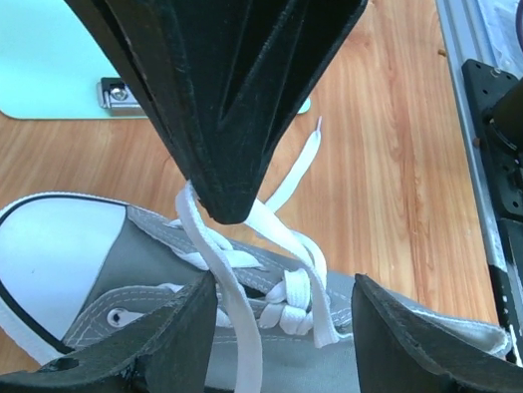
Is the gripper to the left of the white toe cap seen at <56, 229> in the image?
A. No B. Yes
A.
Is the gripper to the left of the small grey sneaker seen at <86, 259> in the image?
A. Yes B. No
B.
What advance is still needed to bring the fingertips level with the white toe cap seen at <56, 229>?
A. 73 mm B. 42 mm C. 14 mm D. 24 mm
B.
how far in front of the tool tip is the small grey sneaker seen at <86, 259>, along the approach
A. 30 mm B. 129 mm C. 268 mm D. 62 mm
A.
